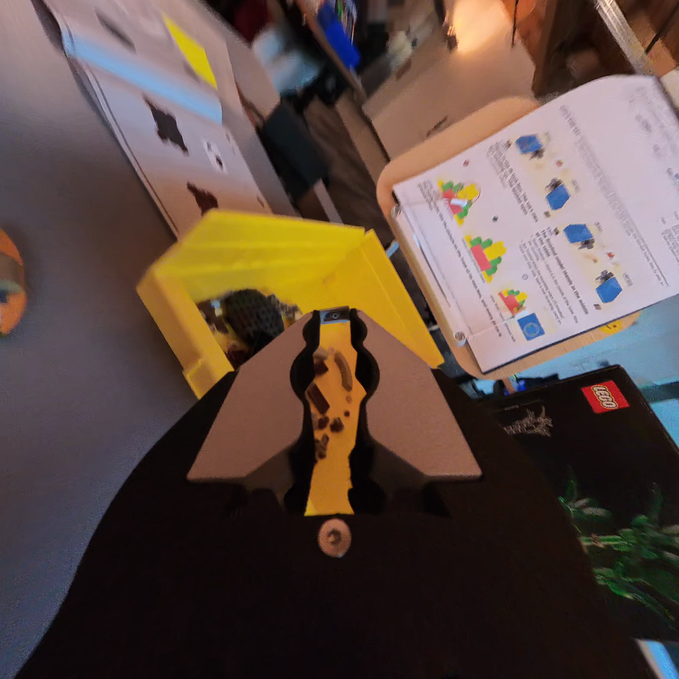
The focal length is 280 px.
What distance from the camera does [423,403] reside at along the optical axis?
83 millimetres

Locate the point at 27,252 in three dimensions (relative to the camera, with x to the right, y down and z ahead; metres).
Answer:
(-0.186, -0.052, 0.170)

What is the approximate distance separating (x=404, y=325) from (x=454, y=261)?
108 millimetres

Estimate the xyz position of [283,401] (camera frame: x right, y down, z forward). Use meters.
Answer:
(-0.016, 0.018, 0.083)

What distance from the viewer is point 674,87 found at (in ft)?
9.655

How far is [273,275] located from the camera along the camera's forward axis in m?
0.302

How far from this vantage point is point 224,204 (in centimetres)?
33.0

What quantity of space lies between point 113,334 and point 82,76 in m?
0.246

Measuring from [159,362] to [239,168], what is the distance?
0.307 meters

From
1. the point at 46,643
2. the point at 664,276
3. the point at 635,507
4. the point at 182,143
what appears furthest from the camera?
the point at 664,276

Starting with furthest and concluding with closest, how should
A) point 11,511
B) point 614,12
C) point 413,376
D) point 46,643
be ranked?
point 614,12 > point 11,511 > point 413,376 > point 46,643

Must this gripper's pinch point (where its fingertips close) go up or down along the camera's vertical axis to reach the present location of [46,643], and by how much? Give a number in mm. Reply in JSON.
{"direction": "down", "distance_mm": 58}

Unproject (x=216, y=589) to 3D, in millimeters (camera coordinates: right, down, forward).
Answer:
(-19, 39, 44)

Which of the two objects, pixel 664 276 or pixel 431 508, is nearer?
pixel 431 508

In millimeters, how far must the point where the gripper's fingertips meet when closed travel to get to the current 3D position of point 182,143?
312

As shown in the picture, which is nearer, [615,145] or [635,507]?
[635,507]

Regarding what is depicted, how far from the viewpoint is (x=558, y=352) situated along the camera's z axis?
369mm

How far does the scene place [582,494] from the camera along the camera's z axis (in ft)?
0.813

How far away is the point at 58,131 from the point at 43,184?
2.27 inches

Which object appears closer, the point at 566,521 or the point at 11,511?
the point at 566,521

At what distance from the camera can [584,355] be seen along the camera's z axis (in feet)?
11.892

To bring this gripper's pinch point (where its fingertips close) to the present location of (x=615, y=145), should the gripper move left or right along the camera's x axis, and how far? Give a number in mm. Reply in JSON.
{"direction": "right", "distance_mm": 349}

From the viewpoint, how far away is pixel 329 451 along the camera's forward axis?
290 millimetres

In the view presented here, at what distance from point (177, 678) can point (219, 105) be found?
1.714 ft

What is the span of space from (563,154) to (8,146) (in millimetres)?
542

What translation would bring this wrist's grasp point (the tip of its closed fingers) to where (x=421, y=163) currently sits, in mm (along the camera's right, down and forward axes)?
(116, -233, 245)

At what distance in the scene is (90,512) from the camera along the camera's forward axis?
146 millimetres
